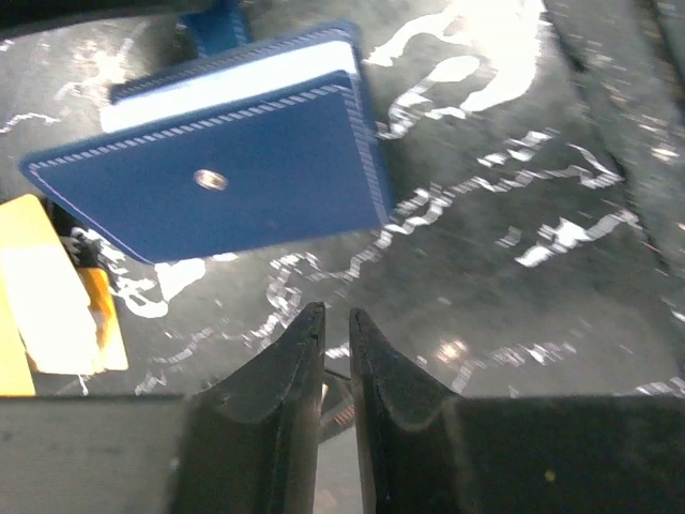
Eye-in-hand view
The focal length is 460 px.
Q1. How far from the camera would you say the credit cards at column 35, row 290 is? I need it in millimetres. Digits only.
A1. 214

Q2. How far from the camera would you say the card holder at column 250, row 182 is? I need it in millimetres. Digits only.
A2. 150

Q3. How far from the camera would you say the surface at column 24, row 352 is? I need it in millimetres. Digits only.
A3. 226

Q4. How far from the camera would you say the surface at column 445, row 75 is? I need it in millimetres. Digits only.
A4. 173

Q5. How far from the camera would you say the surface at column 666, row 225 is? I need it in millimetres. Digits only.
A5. 188

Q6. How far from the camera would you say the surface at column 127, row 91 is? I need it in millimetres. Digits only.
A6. 185

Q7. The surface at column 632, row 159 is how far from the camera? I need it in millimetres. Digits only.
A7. 183

